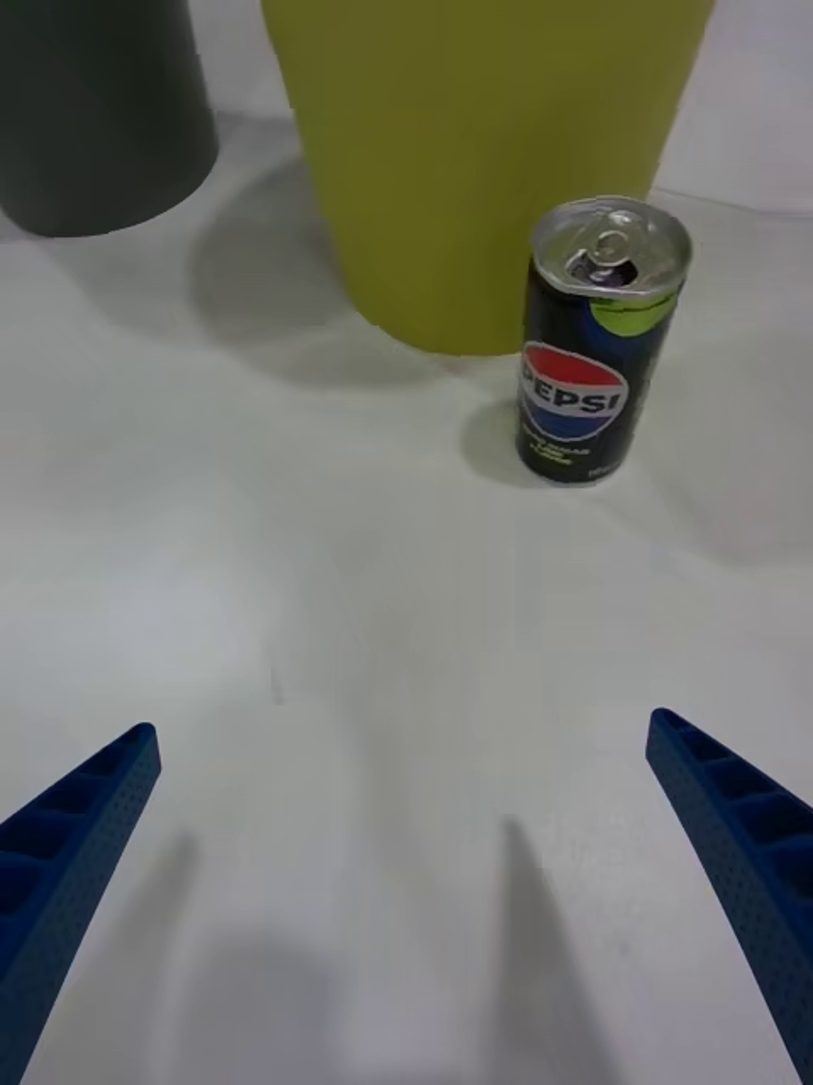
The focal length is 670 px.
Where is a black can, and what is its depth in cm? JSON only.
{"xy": [593, 344], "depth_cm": 22.4}
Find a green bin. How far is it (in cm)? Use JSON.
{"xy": [476, 151], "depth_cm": 24.4}
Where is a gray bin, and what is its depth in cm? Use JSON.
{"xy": [92, 111], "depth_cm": 36.2}
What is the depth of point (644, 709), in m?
0.240
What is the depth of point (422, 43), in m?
0.211
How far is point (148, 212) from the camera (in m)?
0.421
